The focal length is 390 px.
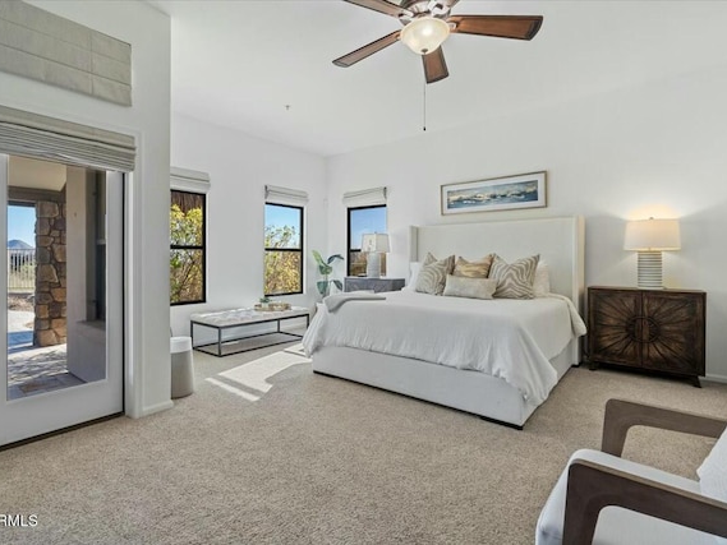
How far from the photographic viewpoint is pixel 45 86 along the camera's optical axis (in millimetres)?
2247

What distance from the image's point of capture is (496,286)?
3.89m

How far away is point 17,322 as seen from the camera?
2290mm

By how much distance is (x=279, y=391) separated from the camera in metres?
3.26

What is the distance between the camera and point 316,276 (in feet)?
21.5

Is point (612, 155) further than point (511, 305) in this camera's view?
Yes

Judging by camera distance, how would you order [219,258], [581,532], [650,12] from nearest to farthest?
1. [581,532]
2. [650,12]
3. [219,258]

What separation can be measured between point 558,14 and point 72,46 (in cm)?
321

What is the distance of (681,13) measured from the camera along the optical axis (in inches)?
110

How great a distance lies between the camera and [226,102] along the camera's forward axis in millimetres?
4298

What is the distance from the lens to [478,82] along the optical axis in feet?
12.7

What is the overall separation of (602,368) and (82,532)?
4358mm

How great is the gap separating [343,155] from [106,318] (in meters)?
4.68

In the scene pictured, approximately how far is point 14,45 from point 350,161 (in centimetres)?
464

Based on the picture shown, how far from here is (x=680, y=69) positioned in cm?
368

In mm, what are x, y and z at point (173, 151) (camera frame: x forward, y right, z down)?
(4637, -2305, -1466)

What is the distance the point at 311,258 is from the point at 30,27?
4.57m

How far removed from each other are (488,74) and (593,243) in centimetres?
211

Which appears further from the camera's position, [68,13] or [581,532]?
[68,13]

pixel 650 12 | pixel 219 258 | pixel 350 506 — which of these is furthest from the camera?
pixel 219 258

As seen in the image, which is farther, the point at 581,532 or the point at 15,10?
the point at 15,10

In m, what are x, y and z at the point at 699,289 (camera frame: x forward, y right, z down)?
(3.74, 3.16, 0.16)

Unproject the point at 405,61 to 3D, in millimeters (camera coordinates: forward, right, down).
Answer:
(3446, 368, -1864)
